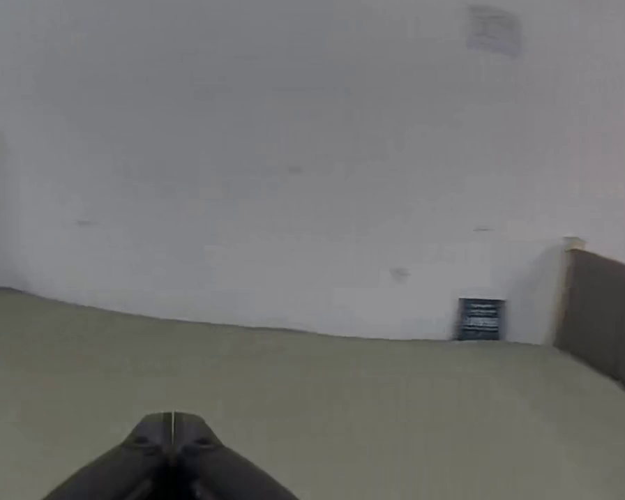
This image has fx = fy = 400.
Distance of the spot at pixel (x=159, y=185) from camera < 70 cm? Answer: No
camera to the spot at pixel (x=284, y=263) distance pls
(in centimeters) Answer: About 116.3 cm
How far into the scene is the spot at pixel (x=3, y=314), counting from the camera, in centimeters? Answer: About 87.1 cm
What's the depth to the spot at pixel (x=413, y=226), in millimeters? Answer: About 1179 mm
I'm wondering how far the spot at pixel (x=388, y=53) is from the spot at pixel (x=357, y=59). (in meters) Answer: About 0.100 m
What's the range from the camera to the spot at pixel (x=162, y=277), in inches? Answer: About 44.8 in
